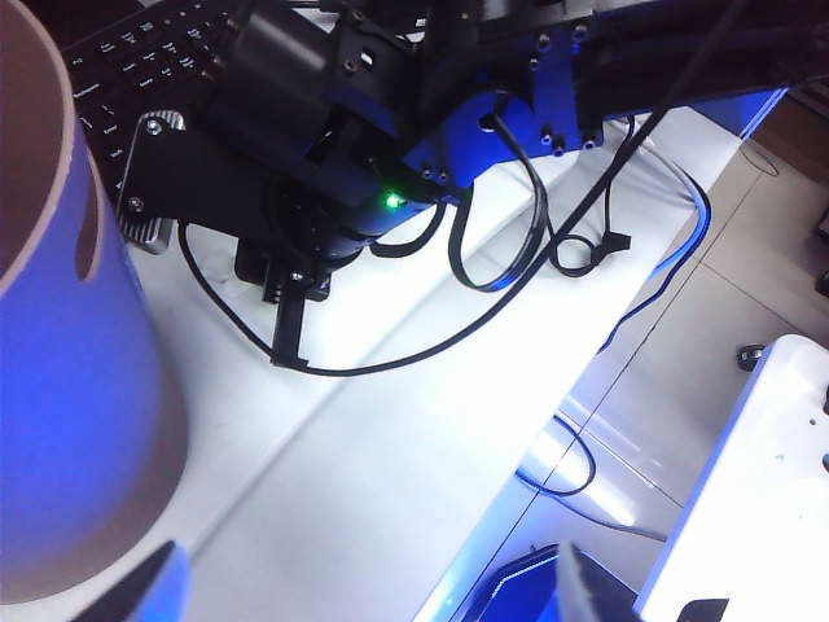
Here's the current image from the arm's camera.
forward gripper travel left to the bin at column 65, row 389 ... 8.1 cm.
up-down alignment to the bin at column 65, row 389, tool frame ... Down: 2.9 cm.
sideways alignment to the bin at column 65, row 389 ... Left: 10.2 cm.
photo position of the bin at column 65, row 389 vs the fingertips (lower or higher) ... Higher.
